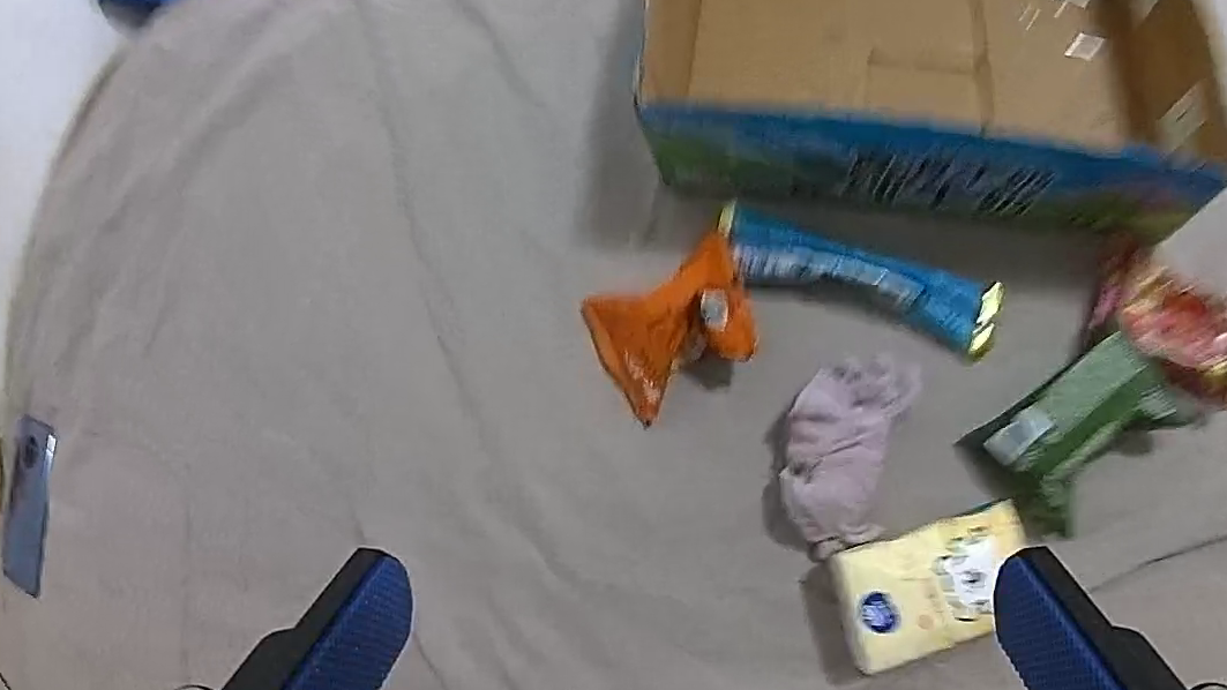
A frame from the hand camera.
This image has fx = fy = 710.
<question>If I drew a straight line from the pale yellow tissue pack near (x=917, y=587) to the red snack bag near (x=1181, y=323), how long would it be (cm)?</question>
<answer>around 22.8 centimeters</answer>
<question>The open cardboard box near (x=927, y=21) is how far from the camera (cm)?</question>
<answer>around 44.4 centimeters</answer>
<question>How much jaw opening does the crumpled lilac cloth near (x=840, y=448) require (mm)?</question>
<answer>around 56 millimeters</answer>
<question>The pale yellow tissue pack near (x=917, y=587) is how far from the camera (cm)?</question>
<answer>around 31.1 centimeters</answer>
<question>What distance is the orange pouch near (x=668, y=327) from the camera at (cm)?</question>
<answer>around 37.1 centimeters</answer>
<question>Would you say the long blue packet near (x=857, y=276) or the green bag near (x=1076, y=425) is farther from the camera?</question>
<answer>the long blue packet</answer>
